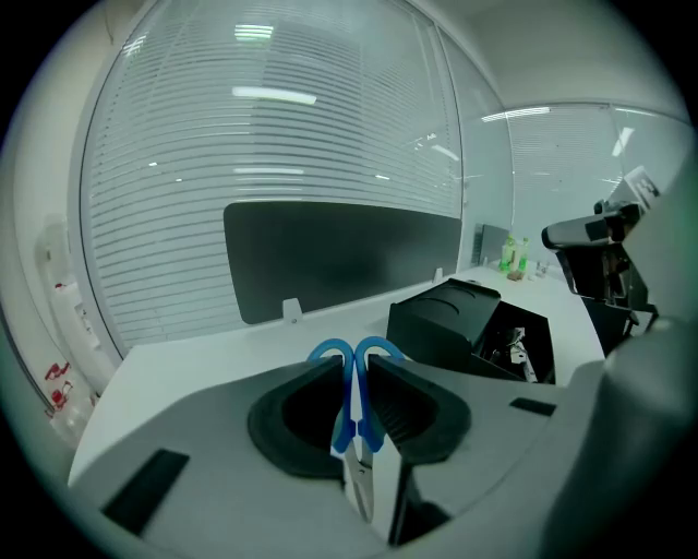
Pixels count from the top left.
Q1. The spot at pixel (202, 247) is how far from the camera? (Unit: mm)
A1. About 248 mm.

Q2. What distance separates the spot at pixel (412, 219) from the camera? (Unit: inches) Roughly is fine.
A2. About 18 in.

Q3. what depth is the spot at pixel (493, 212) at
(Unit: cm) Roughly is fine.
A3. About 89 cm.

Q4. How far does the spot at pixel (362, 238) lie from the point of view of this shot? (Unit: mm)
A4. About 384 mm.

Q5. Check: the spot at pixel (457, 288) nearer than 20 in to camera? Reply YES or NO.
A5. YES.

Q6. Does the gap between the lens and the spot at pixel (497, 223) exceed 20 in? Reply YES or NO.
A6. YES.

